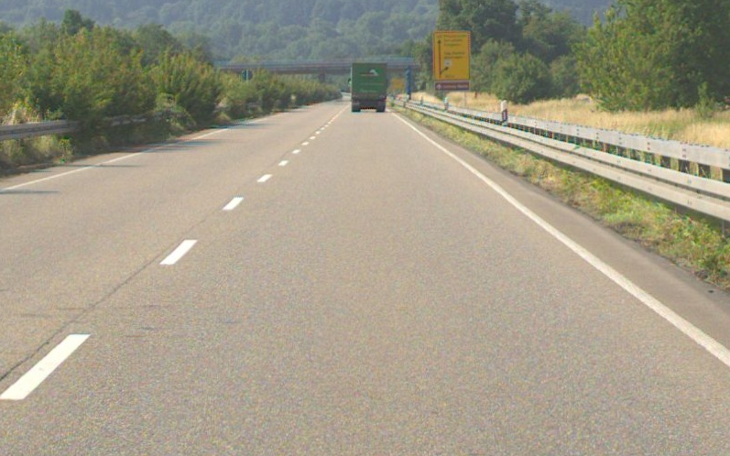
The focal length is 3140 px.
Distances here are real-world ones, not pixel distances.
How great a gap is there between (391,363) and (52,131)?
49.1 m

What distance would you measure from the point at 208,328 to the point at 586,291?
180 inches

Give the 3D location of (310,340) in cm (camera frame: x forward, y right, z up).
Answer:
(1883, -33, -67)

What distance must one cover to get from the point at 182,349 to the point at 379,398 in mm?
3044

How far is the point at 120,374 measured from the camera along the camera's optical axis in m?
16.4

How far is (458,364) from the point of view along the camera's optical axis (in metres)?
17.1

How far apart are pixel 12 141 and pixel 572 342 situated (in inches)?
1661

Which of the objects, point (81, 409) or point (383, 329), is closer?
point (81, 409)

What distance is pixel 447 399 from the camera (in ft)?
50.1

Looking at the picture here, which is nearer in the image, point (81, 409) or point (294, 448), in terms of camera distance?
point (294, 448)

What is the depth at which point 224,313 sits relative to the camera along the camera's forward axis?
817 inches

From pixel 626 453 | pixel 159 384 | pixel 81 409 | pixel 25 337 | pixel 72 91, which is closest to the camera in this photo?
pixel 626 453

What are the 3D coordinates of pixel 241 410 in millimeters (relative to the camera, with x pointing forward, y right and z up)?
(14674, -577, -845)

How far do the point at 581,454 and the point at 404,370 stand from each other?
3.96m

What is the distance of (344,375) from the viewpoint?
16.4m

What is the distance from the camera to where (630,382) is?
16.2 metres

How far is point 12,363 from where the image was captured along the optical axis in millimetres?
17147

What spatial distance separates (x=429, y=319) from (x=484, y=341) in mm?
1830

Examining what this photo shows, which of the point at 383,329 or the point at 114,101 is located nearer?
the point at 383,329

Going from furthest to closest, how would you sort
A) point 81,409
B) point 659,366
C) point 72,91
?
point 72,91 > point 659,366 > point 81,409

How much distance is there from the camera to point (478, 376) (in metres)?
16.4

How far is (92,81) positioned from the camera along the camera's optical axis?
75492 millimetres

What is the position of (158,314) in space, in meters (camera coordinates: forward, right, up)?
(20.68, -1.35, -0.56)
